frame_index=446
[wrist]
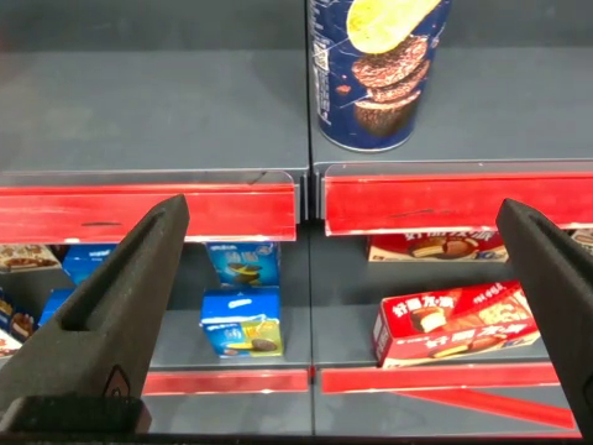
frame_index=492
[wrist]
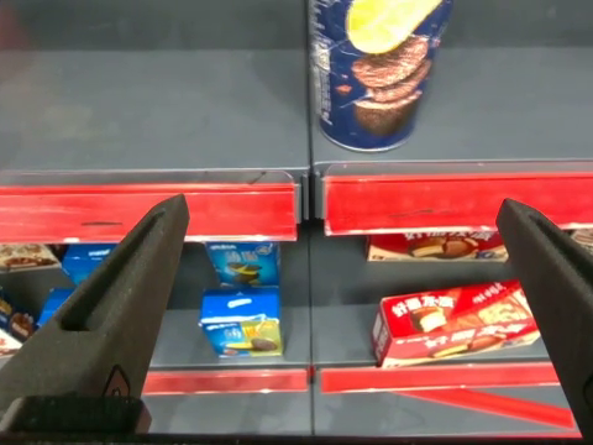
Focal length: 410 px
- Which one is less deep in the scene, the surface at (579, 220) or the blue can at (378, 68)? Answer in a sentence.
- The closer one is the blue can at (378, 68).
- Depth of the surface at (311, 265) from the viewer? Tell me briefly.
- Roughly 61.5 centimetres from the viewpoint.
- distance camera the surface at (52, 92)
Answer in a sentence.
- That's 31.4 centimetres.
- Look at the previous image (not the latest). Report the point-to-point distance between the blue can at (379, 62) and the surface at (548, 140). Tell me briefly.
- 13.2 centimetres or so.
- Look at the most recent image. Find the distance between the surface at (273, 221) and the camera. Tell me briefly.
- Estimated at 26.7 centimetres.
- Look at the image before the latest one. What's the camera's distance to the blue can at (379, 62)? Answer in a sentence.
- It's about 20.9 centimetres away.
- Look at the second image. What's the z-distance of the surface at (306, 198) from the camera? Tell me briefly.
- 26.3 centimetres from the camera.
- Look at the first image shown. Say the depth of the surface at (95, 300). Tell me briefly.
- 8.6 centimetres.
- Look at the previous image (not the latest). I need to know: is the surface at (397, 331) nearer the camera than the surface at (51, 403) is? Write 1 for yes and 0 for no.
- 0
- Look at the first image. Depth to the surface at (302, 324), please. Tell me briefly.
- Roughly 56.3 centimetres.
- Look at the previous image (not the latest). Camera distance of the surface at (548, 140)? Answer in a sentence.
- It's about 25.3 centimetres away.
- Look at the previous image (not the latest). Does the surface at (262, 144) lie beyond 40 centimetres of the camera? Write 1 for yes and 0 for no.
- 0
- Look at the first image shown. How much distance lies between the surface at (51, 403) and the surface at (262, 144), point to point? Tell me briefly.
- Somewhere around 22.2 centimetres.
